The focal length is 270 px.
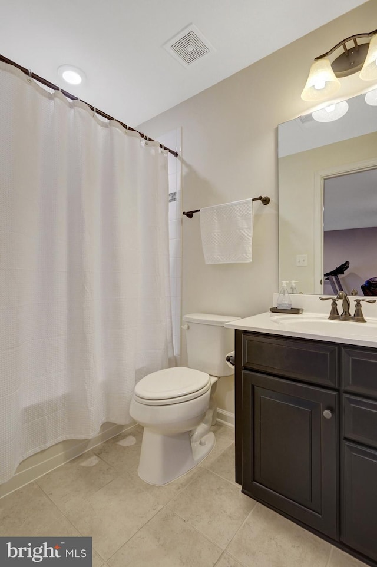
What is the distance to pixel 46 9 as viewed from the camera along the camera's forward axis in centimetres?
133

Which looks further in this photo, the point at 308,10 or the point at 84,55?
the point at 84,55

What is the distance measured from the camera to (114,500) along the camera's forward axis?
123 centimetres

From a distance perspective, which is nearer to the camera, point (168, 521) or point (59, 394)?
point (168, 521)

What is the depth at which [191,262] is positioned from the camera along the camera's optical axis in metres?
2.02

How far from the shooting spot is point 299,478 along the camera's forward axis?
1.02m

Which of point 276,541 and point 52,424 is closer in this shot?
point 276,541

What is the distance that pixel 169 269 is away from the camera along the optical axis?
2066 mm

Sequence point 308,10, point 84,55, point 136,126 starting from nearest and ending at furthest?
point 308,10
point 84,55
point 136,126

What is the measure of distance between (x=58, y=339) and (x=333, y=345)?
1251 millimetres

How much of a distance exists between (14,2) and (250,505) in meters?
2.62

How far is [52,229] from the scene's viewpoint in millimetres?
1346

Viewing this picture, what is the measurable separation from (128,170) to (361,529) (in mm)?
2007

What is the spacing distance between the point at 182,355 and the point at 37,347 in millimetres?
1077

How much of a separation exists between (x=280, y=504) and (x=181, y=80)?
8.02ft

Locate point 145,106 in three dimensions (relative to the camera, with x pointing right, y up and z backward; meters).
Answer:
(-0.34, 1.40, -2.11)

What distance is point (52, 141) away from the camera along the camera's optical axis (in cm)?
136

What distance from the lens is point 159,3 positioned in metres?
1.31

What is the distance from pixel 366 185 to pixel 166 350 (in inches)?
60.9

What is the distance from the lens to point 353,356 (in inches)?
35.5

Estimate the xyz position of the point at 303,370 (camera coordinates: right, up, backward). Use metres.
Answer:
(0.44, -0.33, -1.01)

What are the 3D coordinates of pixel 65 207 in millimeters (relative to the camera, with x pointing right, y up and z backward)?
(-639, 394, -1382)

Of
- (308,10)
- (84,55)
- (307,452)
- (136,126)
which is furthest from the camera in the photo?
(136,126)
